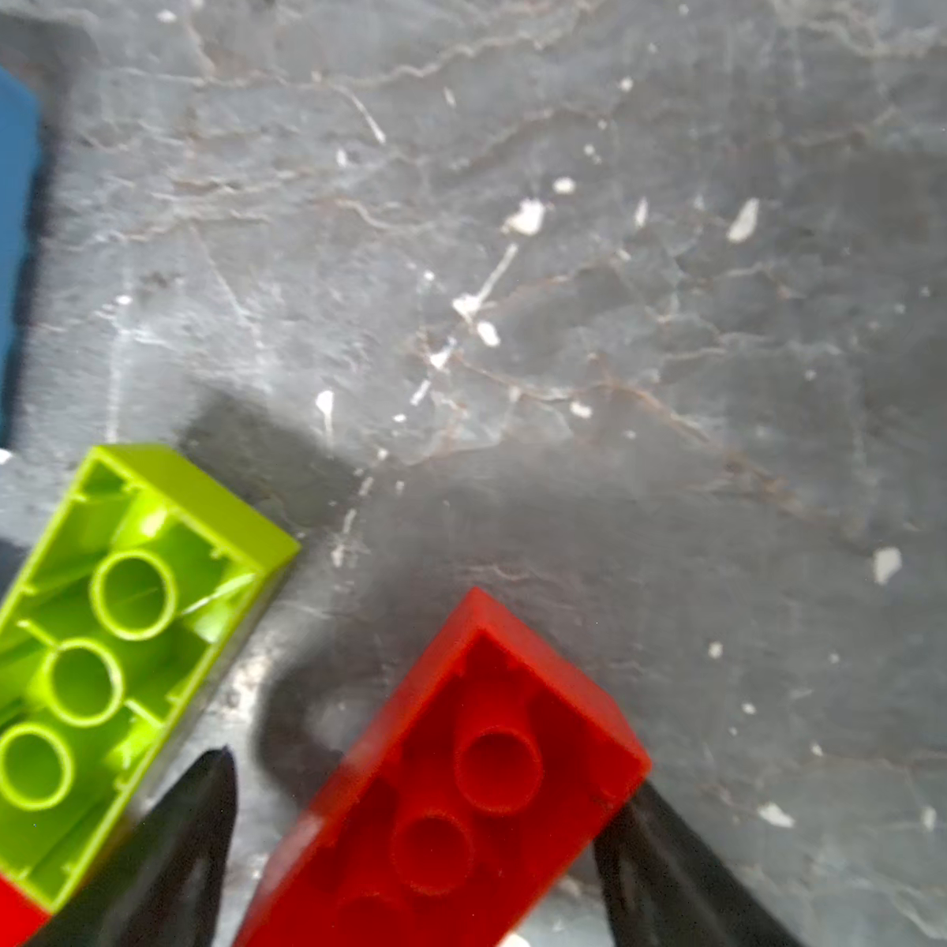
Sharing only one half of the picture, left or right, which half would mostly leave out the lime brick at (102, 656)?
Right
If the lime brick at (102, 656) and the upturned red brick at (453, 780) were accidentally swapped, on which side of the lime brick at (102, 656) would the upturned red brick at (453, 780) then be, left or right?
Left
